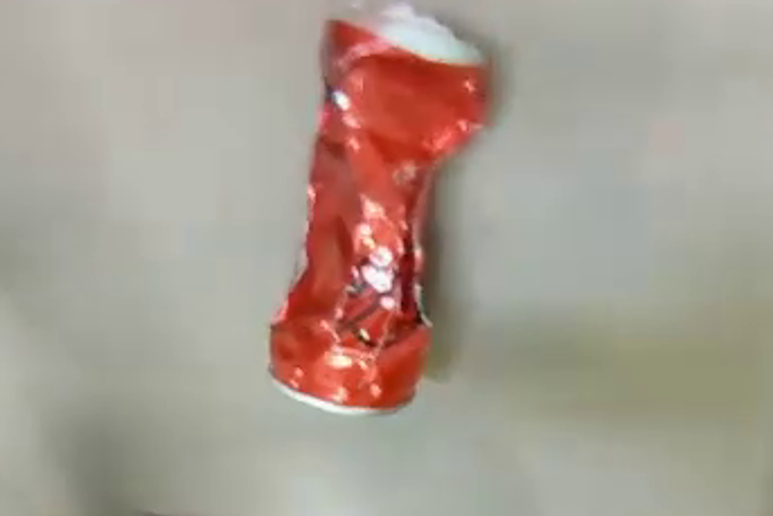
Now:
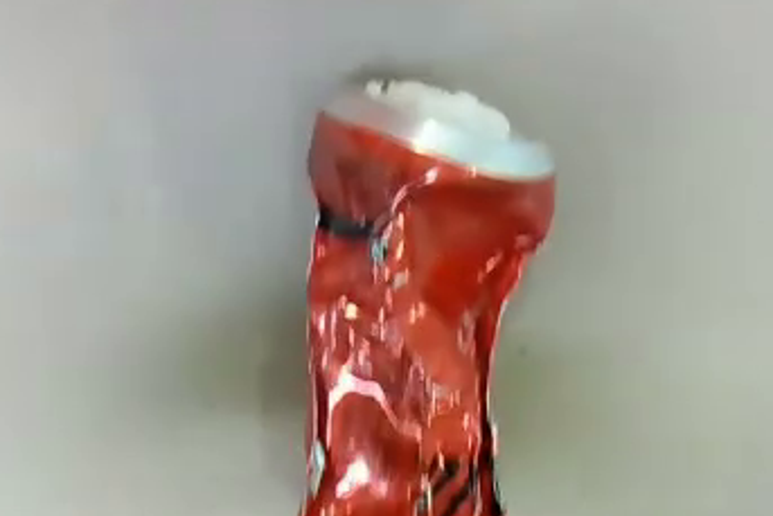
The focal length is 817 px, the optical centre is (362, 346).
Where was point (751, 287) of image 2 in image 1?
[675, 199]
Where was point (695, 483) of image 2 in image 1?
[625, 371]
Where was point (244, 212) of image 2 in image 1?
[304, 105]
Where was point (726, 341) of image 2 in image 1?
[653, 243]
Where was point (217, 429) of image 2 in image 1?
[266, 261]
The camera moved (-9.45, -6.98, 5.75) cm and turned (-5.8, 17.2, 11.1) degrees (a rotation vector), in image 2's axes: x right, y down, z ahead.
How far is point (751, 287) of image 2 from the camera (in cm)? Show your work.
In image 1: (675, 199)
Lens distortion: too large to triangulate
Depth ~ 20.5 cm
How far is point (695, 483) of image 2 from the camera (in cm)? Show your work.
In image 1: (625, 371)
Lens distortion: too large to triangulate
Depth ~ 22.6 cm
